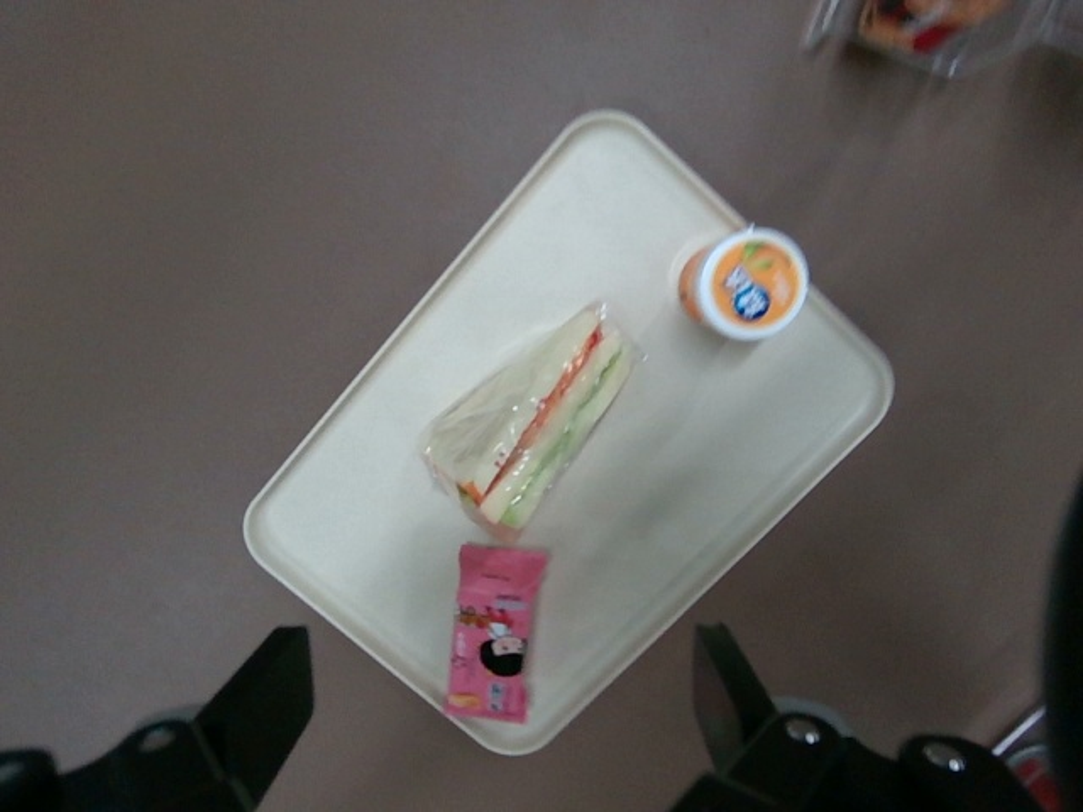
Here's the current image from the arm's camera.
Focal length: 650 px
Which of these is closer to the viewer: the cup @ (743, 285) or the tray @ (339, 508)? Return JSON. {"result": "cup"}
Is the breadth of the sandwich @ (532, 420) smaller than 20 cm? Return JSON. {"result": true}
How long is the sandwich @ (532, 420), measured along its longest visible side? Answer in centimeters. Return JSON. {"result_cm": 15.1}
